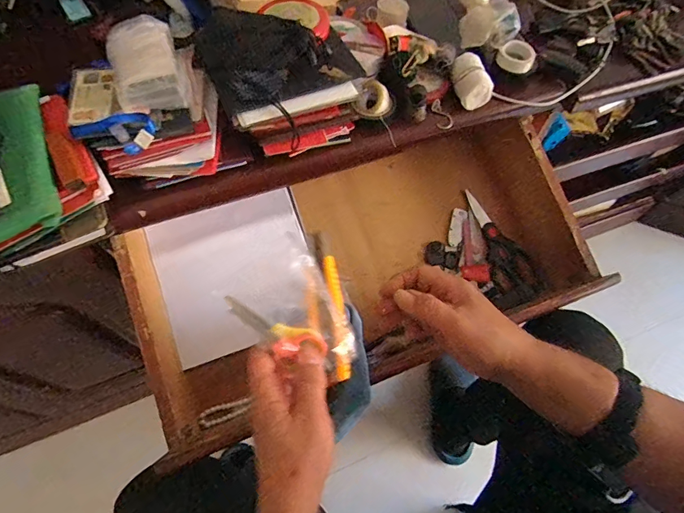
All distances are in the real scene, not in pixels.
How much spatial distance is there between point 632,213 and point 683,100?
46.8 cm

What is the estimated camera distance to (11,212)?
1.251 feet

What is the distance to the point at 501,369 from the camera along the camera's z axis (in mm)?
376

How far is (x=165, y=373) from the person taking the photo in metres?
0.504

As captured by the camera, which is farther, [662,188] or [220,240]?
[662,188]

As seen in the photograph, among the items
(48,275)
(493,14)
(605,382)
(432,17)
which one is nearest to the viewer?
(605,382)

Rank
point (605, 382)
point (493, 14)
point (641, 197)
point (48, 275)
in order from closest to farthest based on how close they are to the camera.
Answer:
point (605, 382), point (493, 14), point (48, 275), point (641, 197)

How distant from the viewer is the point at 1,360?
0.651m

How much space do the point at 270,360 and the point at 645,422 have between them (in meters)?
0.329

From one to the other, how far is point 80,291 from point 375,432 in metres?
0.686

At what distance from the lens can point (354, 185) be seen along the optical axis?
2.233 ft

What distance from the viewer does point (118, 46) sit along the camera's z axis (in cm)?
42.5

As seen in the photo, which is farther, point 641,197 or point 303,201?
point 641,197

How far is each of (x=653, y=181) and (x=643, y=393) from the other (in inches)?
35.96

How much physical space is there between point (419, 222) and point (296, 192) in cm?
20.4

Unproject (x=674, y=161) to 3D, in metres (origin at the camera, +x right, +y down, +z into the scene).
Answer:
(0.771, -0.219, 0.930)

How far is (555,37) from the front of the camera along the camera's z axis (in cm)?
58.2

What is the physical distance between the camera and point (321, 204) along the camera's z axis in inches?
25.89

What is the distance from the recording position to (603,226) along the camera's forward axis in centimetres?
135.0

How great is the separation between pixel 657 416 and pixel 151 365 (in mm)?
509

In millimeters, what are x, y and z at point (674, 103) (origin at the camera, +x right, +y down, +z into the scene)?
(705, -325, 852)

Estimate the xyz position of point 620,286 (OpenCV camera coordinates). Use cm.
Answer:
(108.5, 11.8, 157.3)

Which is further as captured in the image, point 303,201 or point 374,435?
point 374,435
